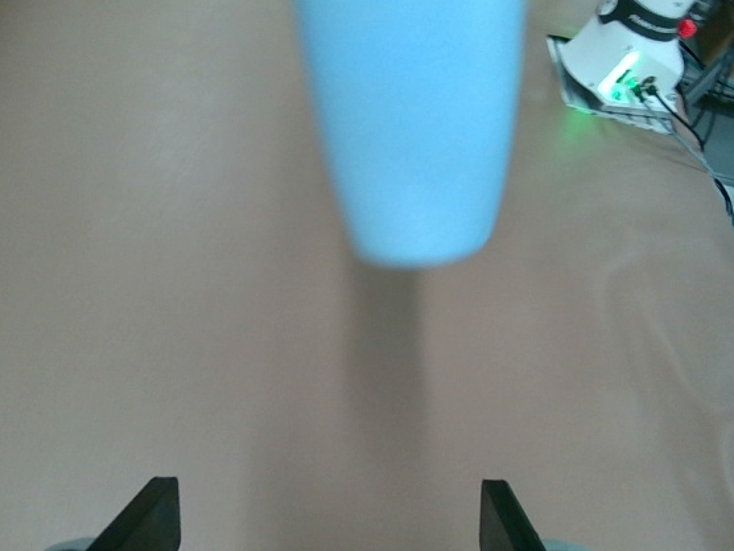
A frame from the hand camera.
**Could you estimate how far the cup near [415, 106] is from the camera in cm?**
21.3 centimeters

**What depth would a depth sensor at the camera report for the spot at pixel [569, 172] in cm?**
75.0 centimeters

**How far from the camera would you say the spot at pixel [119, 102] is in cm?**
58.7 centimeters

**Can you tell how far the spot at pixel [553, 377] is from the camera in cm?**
56.0 centimeters

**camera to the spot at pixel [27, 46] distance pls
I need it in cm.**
59.1 centimeters

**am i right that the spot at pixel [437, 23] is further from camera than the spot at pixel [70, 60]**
No

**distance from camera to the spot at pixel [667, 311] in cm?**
66.2 centimeters

